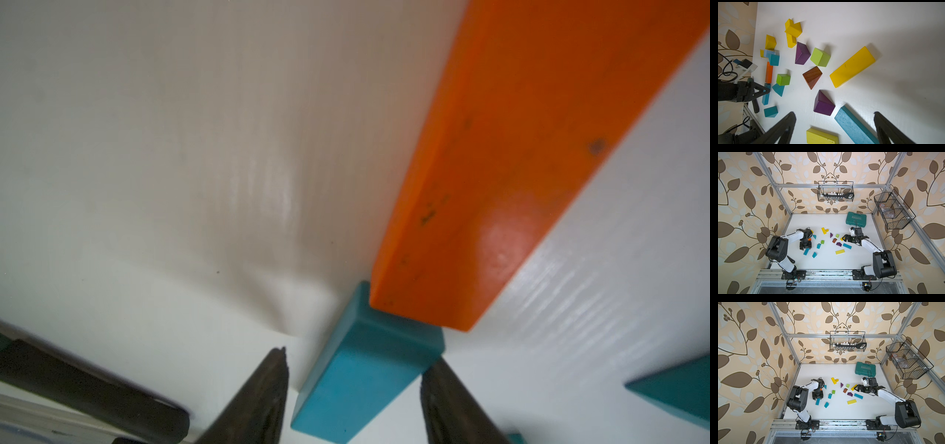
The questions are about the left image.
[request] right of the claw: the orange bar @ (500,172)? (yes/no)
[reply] Yes.
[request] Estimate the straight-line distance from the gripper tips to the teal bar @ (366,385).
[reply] About 9mm.
